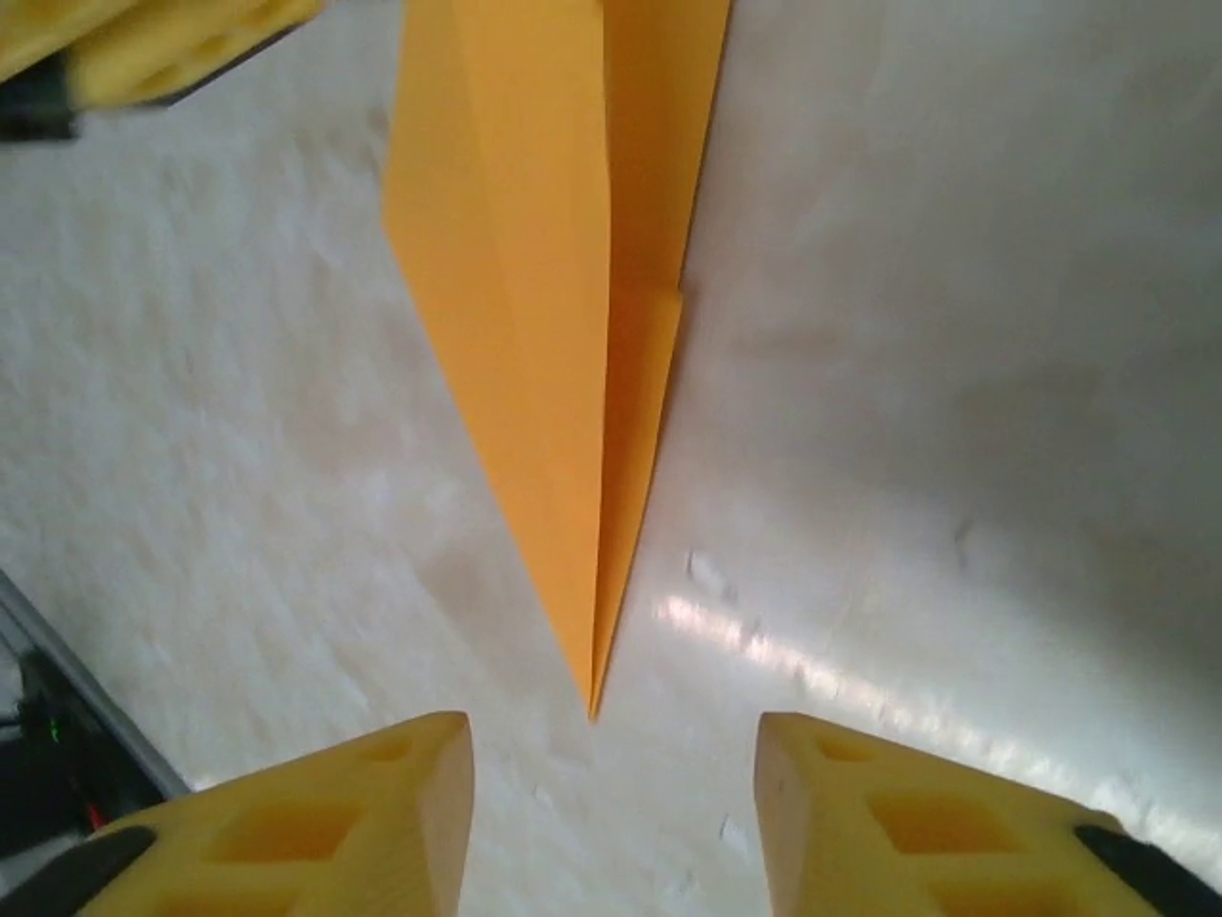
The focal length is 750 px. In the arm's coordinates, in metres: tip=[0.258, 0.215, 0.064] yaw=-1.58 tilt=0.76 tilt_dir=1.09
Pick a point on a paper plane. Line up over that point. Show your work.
Paper plane: at (545, 287)
Where the gripper would land: (812, 632)
Offset right in the picture ≈ -0.060 m
Offset up in the picture ≈ 0.063 m
Picture right, in the arm's axes = (cos(yaw), sin(yaw)) = (cos(-1.58), sin(-1.58)) = (-0.009, -1.000)
Picture up, in the arm's axes = (-sin(yaw), cos(yaw)) = (1.000, -0.009)
Move = offset right × picture right + offset up × picture up = -0.060 × (-0.009, -1.000) + 0.063 × (1.000, -0.009) = (0.064, 0.059) m
New position = tip + move = (0.258, 0.215) + (0.064, 0.059) = (0.322, 0.274) m
Length of the move = √(0.064² + 0.059²) = 0.087 m
Lined up before the move (within 0.02 m)? 0.087 ≥ 0.02, so no
